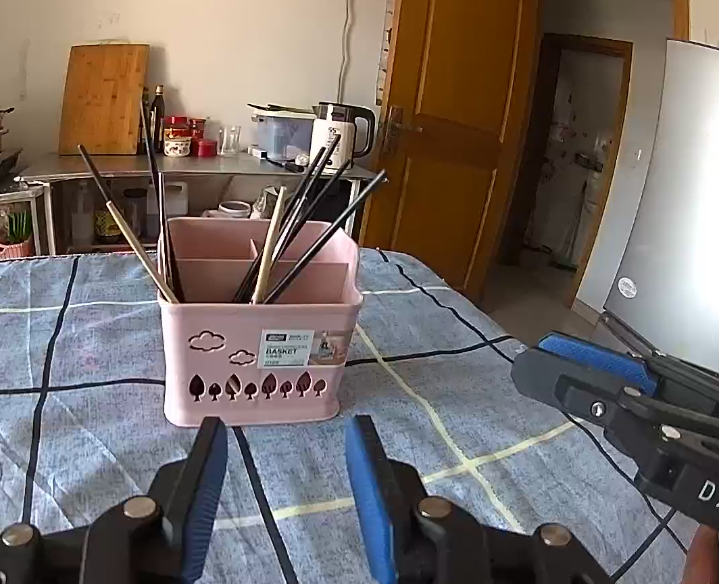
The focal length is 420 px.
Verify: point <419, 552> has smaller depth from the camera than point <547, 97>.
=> Yes.
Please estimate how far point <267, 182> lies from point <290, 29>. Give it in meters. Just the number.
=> 0.67
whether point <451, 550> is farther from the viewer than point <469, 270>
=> No.
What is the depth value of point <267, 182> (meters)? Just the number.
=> 1.57
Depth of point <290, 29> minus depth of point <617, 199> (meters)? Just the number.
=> -0.96
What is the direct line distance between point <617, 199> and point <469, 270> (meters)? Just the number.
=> 1.41
